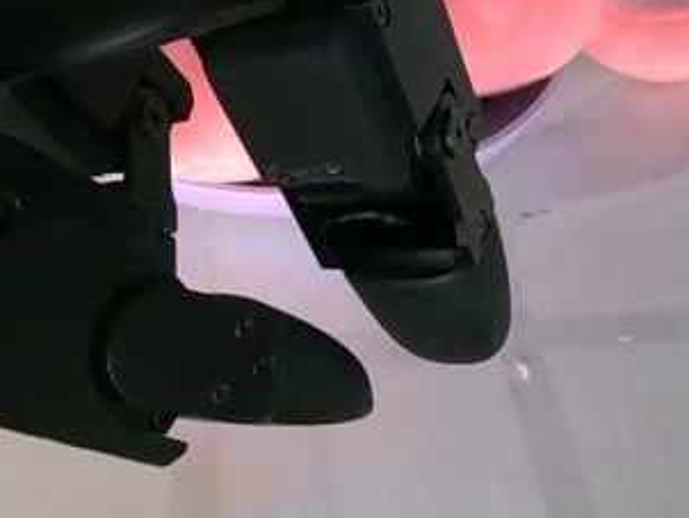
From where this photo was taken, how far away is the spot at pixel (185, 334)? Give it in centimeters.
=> Estimated at 11.2 cm.
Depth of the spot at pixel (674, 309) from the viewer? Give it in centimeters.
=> The camera is 26.4 cm from the spot at pixel (674, 309).
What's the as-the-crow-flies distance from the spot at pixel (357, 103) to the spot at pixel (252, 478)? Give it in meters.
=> I get 0.130 m.
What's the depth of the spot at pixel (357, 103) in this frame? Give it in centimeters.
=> 11.9 cm or so.
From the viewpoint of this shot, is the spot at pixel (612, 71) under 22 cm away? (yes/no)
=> No.
